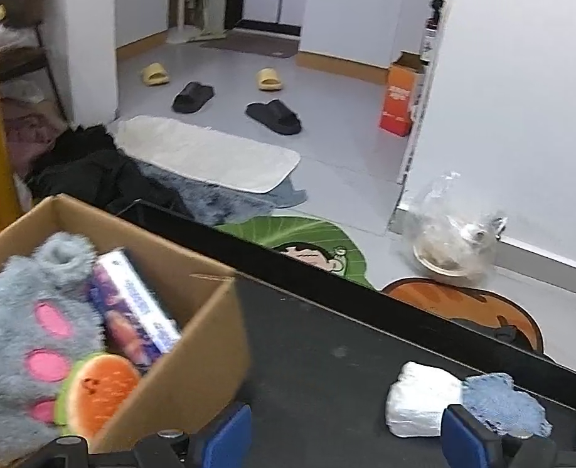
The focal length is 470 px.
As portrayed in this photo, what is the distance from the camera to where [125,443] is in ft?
0.566

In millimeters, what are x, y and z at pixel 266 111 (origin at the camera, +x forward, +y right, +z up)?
(1695, -84, 453)

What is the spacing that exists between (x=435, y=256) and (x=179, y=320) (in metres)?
0.901

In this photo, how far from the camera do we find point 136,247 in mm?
269

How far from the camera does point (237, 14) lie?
2881 mm

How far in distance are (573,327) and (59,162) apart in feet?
5.011

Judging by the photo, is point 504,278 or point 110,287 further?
point 504,278

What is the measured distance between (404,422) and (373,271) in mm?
874

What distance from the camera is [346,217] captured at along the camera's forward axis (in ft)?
4.247

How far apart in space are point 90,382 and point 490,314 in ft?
3.222

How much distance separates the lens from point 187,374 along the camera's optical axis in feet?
0.681

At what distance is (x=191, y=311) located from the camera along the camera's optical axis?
0.268 m

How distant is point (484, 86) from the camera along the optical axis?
3.153 feet

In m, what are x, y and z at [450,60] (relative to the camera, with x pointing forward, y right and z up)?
(0.965, 0.352, 0.404)

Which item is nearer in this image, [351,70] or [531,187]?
[531,187]

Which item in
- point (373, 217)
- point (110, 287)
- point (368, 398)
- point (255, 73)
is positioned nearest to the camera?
point (110, 287)

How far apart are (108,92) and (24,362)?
1.614 m

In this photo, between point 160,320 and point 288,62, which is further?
point 288,62

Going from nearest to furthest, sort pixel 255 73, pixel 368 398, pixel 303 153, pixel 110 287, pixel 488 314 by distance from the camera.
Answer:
pixel 110 287, pixel 368 398, pixel 488 314, pixel 303 153, pixel 255 73

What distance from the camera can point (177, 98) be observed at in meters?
1.787

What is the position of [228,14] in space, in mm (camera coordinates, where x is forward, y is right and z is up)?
(2871, -426, 1472)

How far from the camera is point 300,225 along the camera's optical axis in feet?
4.049

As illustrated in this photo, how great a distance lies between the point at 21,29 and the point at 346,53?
1.549 meters
